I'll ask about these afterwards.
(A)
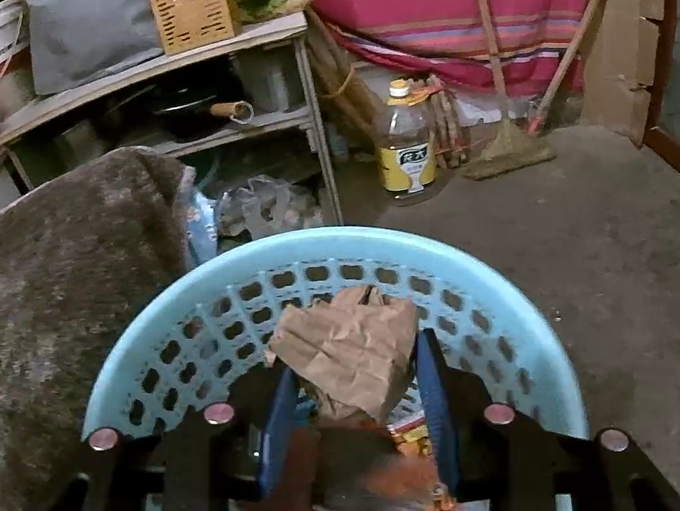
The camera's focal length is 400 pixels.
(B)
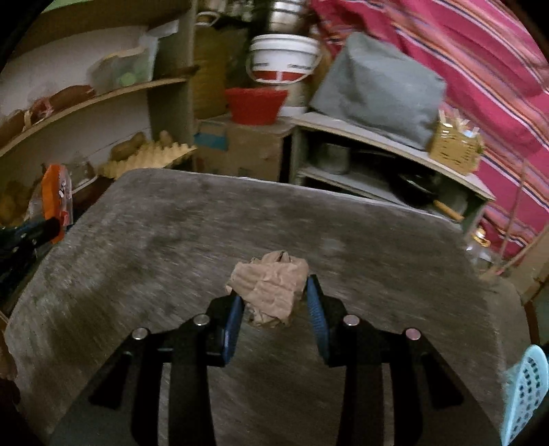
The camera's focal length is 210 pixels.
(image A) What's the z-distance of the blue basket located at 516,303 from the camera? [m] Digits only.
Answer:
0.192
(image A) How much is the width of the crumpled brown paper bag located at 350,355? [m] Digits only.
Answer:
0.043
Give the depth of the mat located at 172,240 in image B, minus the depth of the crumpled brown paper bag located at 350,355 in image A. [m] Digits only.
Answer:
0.149
